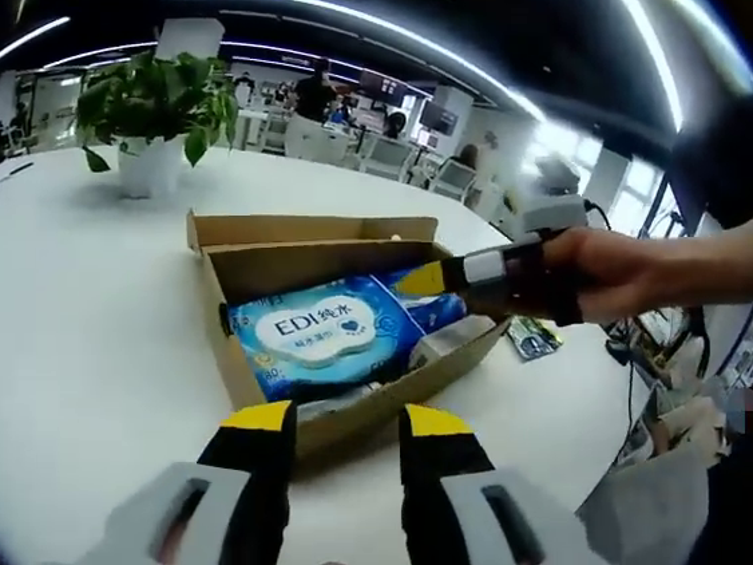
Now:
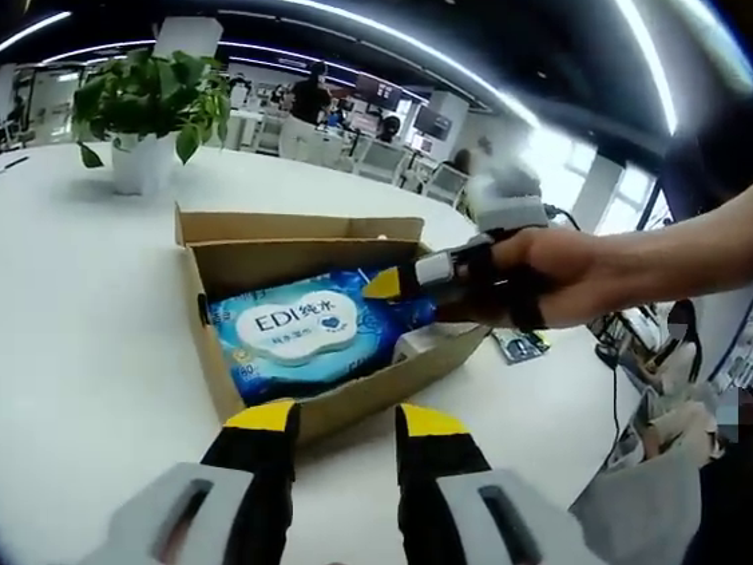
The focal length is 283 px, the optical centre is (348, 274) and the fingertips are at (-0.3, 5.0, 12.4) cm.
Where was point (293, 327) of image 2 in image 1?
[314, 330]
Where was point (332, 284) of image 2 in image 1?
[346, 289]
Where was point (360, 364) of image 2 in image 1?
[380, 365]
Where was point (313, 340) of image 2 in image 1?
[335, 343]
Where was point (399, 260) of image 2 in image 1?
[414, 261]
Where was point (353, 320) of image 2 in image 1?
[371, 323]
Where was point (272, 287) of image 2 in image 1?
[288, 292]
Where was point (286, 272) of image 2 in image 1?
[303, 276]
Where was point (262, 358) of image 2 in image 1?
[286, 361]
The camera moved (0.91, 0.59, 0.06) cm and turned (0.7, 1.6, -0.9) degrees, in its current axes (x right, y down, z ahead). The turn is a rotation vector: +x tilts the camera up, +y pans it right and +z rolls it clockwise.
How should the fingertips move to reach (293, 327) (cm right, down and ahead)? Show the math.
Match in image 1: (314, 330)
Lens distortion: small
Corrected for the turn = (314, 330) rotated by (-0.7, -1.6, 0.9) degrees = (305, 333)
Parallax in x = 305 - 293 = 12 px
Pixels from centre = 305 - 348 = -43 px
Depth = (focal length * move right - pixels from centre * move ahead) / parallax = (283 * 0.91 - (-43) * 0.06) / 12 = (257.53 - (-2.58)) / 12 = 260.11 / 12 = 21.7 cm
Right of the camera = (x - centre x) * depth / focal length = (293 - 348) * 21.7 / 283 = -4.2 cm
Down from the camera = (y - centre y) * depth / focal length = (327 - 274) * 21.7 / 283 = 4.1 cm
Offset = (right, down, depth) - fingertips = (-4.2, 4.1, 21.7) - (-0.3, 5.0, 12.4) = (-3.9, -0.9, 9.3) cm
Between the fingers? no
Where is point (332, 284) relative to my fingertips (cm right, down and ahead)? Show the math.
Match in image 1: (346, 289)
Lens distortion: small
Corrected for the turn = (346, 289) rotated by (-0.7, -1.6, 0.9) degrees = (338, 292)
Parallax in y = 292 - 284 = 8 px, too small to triangulate
Estimated depth: about 28.9 cm
Right of the camera = (x - centre x) * depth / focal length = (332 - 348) * 28.9 / 283 = -1.6 cm
Down from the camera = (y - centre y) * depth / focal length = (284 - 274) * 28.9 / 283 = 1.0 cm
Offset = (right, down, depth) - fingertips = (-1.6, 1.0, 28.9) - (-0.3, 5.0, 12.4) = (-1.3, -4.0, 16.5) cm
Between the fingers? no
